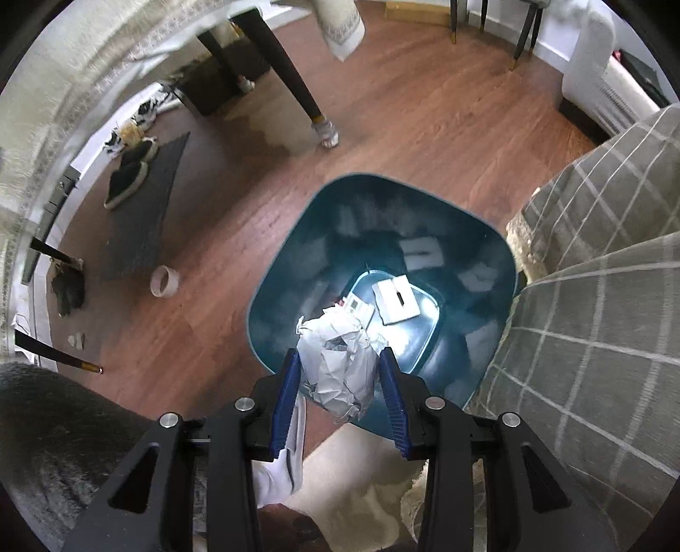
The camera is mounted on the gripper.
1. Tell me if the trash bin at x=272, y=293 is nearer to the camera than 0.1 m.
no
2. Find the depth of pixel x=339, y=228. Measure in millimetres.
338 mm
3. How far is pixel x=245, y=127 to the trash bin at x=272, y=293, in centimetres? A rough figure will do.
72 cm
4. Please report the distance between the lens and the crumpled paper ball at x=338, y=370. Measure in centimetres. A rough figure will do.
11 cm
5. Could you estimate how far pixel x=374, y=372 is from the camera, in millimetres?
116 mm
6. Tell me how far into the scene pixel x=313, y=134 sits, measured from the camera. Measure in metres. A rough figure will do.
0.64 m
